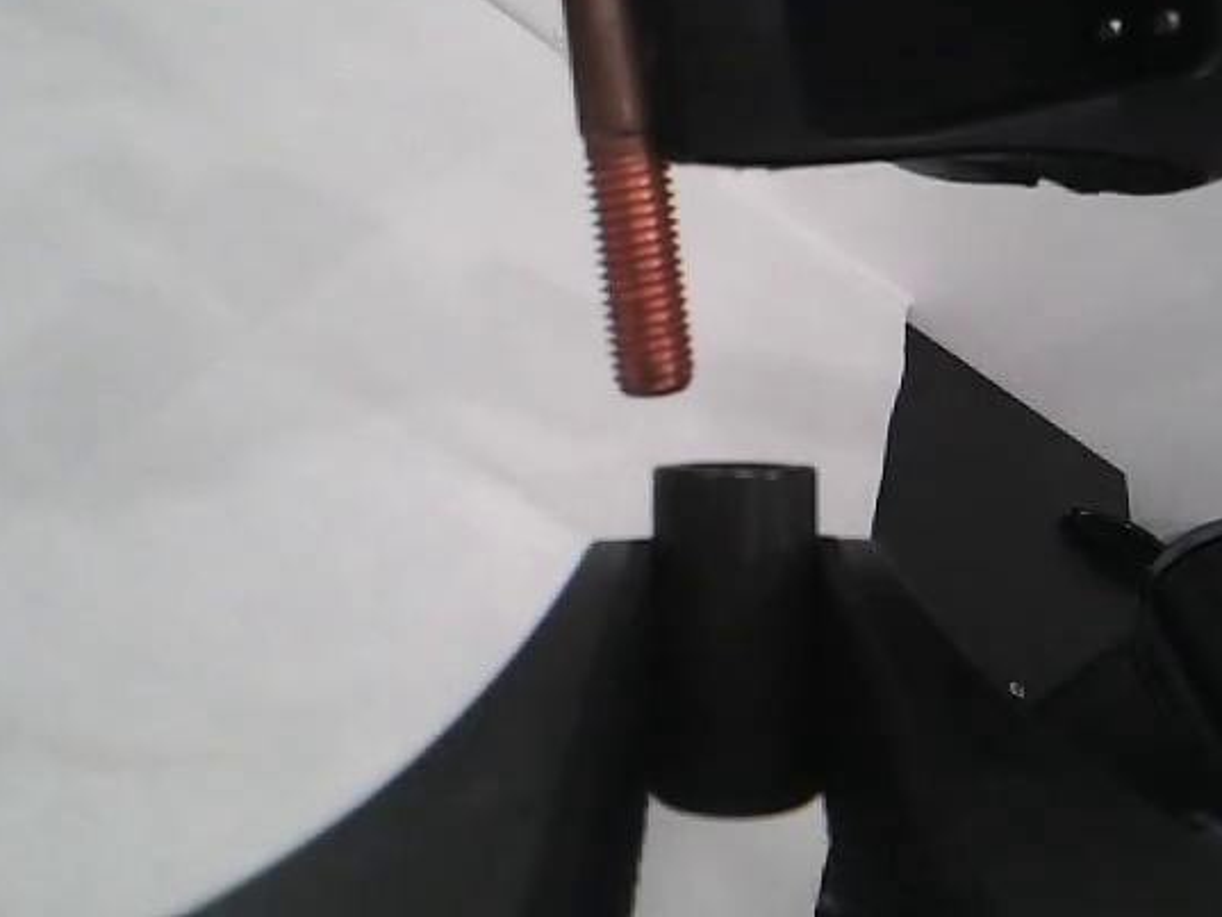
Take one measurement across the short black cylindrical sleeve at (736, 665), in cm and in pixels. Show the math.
Actual size ≈ 3.2 cm
Edges: (736, 465), (736, 815)
Size in the image = 815 - 465 = 350 px
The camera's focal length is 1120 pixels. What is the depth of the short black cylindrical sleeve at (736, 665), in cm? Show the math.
Distance from the camera = focal length * actual size / size in the image = 1120 * 3.2 / 350 = 10.2 cm
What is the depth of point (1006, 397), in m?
0.753
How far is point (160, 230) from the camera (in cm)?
46.3
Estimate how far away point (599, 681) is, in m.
0.086
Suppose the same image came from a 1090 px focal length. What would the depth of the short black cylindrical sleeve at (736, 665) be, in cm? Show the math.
Distance from the camera = focal length * actual size / size in the image = 1090 * 3.2 / 350 = 10.0 cm
